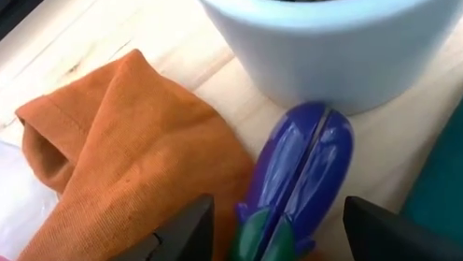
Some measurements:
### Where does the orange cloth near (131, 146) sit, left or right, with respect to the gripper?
left

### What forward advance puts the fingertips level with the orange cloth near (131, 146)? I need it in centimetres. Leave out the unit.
1.5

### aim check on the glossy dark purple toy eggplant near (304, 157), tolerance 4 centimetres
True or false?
True

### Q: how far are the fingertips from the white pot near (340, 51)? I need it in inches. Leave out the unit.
2.2

